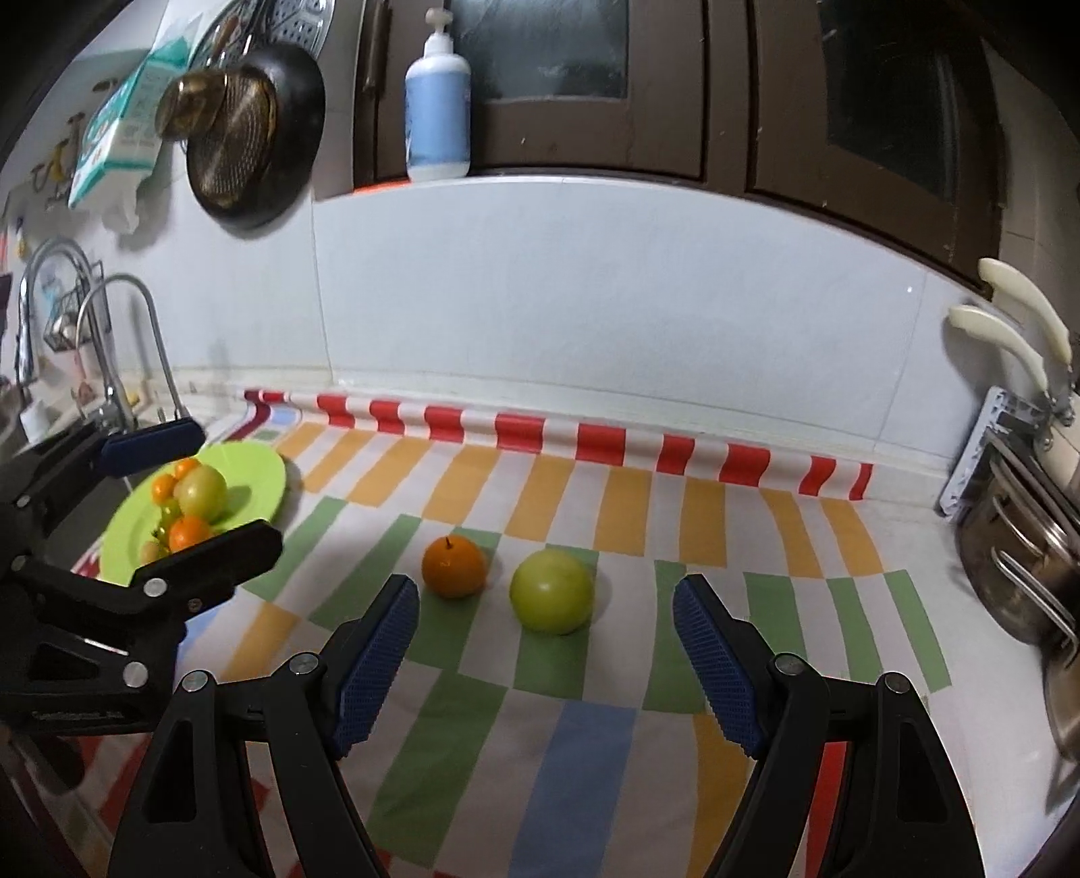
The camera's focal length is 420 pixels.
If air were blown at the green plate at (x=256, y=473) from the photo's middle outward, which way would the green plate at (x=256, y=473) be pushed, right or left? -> left
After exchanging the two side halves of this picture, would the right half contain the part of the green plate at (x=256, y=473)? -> yes
